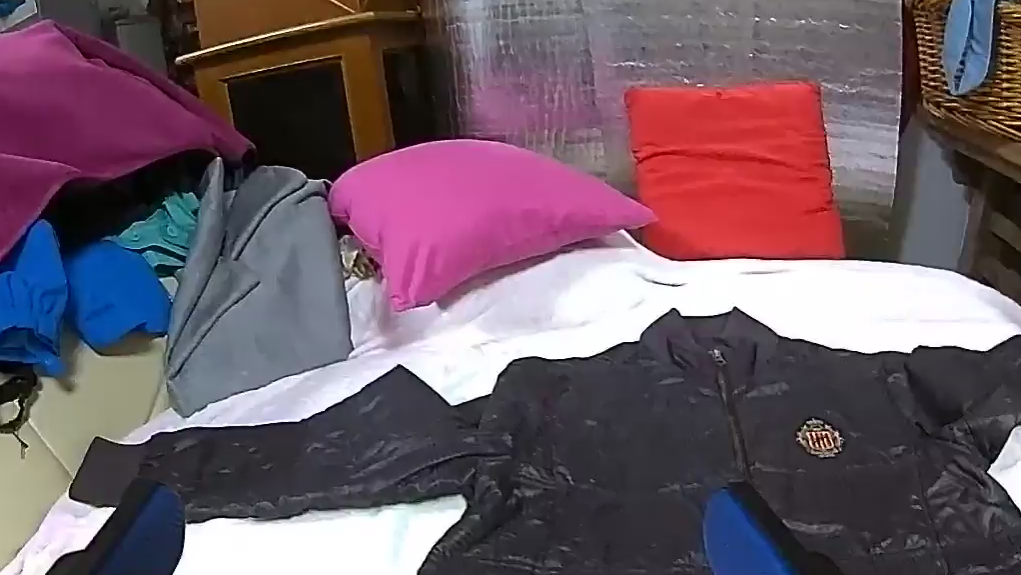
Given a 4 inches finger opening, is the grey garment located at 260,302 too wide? Yes
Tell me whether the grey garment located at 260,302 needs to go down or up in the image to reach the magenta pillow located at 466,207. Up
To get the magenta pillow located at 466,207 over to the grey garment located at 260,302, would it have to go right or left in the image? Left
